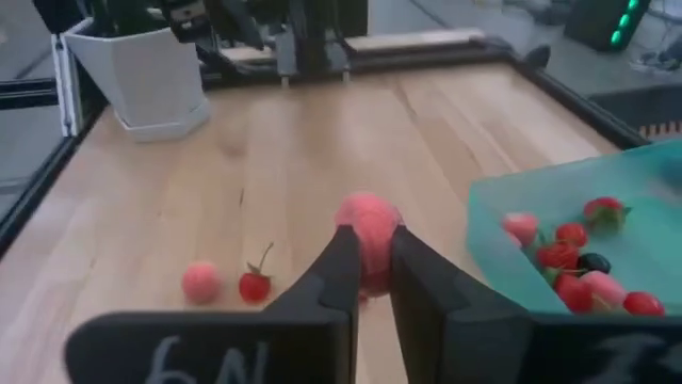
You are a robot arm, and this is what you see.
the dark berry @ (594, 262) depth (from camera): 11.5 in.
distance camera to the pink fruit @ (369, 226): 4.3 in.
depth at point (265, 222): 14.4 in.
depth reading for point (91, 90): 20.9 in.
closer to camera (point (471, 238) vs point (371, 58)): Point (471, 238).
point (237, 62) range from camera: 24.0 in.
